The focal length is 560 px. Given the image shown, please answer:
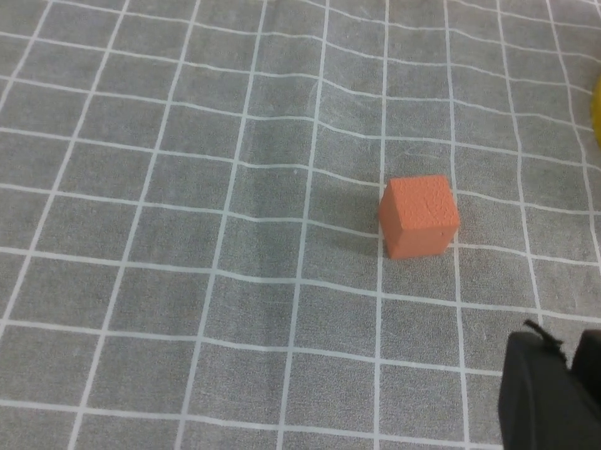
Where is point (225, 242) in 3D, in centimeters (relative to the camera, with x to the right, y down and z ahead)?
(-4.3, 1.0, 32.8)

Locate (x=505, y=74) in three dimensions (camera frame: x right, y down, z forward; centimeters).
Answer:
(15.9, -11.7, 43.1)

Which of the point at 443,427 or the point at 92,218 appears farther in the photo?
the point at 92,218

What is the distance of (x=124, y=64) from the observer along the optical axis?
393 mm

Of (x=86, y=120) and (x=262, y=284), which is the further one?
(x=86, y=120)

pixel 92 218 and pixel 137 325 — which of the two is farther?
pixel 92 218

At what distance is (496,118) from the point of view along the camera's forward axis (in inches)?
15.89

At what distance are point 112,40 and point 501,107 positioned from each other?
28.0 cm

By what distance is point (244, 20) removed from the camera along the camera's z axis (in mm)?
427

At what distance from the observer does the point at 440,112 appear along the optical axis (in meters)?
0.40

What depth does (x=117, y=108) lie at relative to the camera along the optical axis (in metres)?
0.37

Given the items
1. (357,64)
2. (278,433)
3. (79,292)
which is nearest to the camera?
(278,433)

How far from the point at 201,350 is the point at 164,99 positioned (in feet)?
0.57

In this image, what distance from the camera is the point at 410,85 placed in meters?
0.41

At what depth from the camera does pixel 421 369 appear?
0.994 ft

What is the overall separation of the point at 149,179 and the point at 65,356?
11.2cm

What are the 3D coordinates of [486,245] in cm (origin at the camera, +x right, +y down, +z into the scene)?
(11.6, 1.3, 34.6)

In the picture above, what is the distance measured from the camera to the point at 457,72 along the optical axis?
0.42 m

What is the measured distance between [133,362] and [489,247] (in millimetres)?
216

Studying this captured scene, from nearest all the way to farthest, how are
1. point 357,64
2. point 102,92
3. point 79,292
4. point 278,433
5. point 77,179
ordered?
point 278,433 < point 79,292 < point 77,179 < point 102,92 < point 357,64

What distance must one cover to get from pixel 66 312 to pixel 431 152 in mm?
242

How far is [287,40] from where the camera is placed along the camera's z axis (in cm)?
41.9

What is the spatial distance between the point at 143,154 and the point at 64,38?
0.11 m
